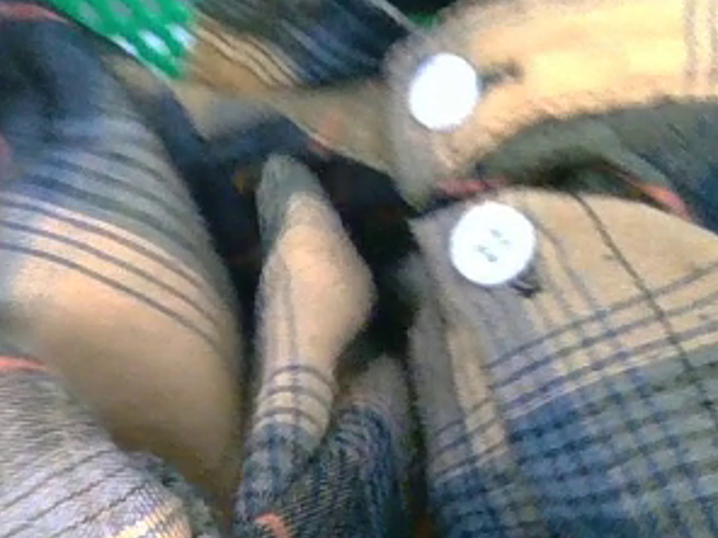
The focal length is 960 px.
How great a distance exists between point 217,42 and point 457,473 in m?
0.115

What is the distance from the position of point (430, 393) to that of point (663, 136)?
52mm

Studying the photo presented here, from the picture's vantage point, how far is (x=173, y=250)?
137 millimetres

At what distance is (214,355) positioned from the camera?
0.133 metres

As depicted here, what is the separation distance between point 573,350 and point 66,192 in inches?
2.95

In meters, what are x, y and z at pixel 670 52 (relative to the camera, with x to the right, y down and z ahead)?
(0.046, -0.032, 0.151)

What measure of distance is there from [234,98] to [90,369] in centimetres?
8.8

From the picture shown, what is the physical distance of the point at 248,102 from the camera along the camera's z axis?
195 mm

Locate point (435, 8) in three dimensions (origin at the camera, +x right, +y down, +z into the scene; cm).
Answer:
(1.3, -4.7, 17.8)

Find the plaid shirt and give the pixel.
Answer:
(593,415)

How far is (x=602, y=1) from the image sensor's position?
0.157m

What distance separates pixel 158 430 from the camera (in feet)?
0.412

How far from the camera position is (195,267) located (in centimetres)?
13.8

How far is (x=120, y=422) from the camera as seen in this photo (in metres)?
0.125

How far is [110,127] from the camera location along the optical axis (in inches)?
5.78
